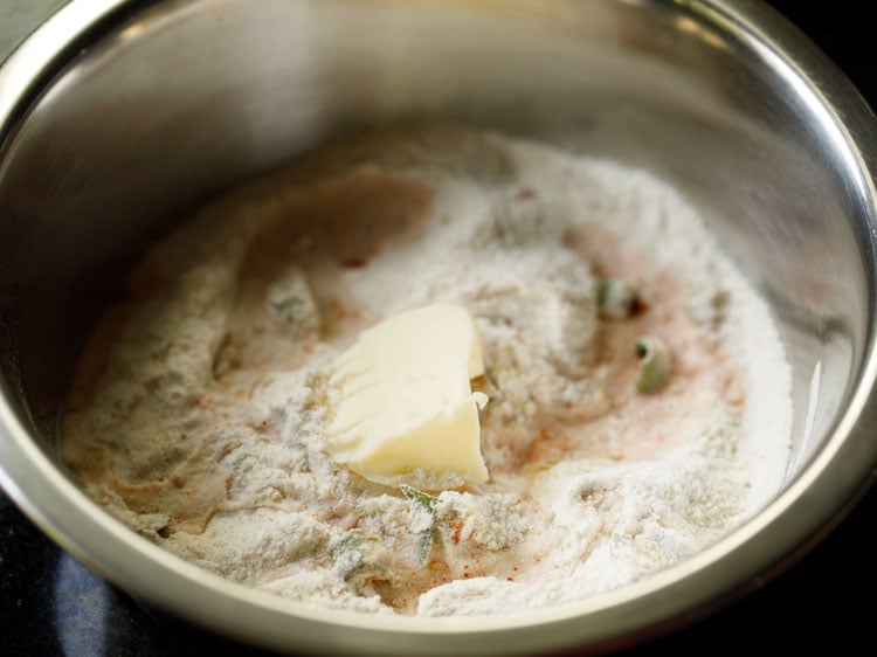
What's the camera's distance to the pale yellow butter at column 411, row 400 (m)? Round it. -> About 0.30 meters from the camera.
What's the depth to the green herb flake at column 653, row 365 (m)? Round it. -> The camera is 0.33 meters from the green herb flake at column 653, row 365.
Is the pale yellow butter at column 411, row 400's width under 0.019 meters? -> Nope
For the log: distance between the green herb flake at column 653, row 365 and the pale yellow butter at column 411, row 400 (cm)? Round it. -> That's roughly 6 centimeters.
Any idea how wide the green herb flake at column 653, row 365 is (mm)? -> Approximately 7 millimeters.
